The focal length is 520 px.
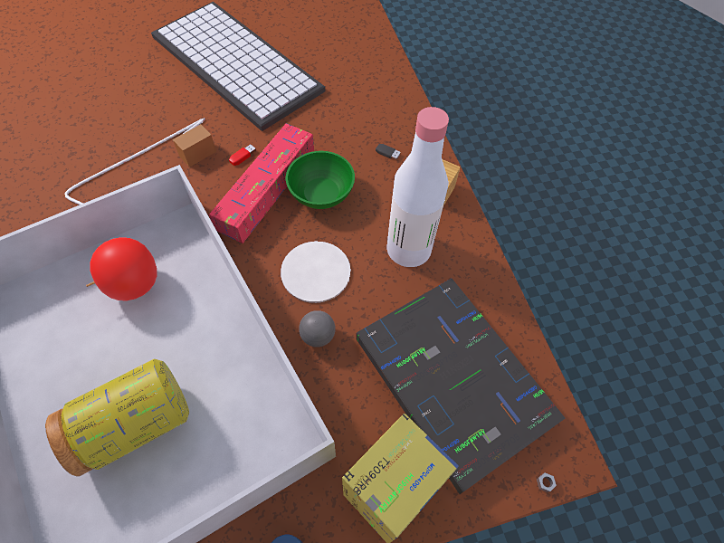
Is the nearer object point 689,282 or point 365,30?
point 365,30

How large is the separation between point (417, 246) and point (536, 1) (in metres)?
1.989

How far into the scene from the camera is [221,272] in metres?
0.670

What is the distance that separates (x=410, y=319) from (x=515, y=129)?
137.7 cm

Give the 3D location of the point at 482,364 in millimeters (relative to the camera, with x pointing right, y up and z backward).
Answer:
(139, -106, -597)

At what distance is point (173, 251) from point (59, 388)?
0.208m

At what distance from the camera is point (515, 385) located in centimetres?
58.5

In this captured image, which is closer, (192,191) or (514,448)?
(514,448)

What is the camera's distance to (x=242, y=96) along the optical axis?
2.664ft

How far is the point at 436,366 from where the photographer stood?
59.5cm

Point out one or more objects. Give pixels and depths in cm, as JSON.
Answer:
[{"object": "box", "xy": [260, 185], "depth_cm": 70.0}, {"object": "ball", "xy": [317, 328], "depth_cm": 59.3}, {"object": "plug", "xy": [242, 155], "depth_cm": 76.2}, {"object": "book", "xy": [458, 381], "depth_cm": 58.7}]

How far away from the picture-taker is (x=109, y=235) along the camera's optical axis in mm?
688

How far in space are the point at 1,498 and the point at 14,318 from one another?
8.83 inches

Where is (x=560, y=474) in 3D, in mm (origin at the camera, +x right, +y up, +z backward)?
(213, -218, -559)

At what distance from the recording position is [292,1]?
0.963m

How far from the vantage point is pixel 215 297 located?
653 mm

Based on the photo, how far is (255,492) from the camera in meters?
0.487

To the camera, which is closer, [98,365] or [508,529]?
[98,365]
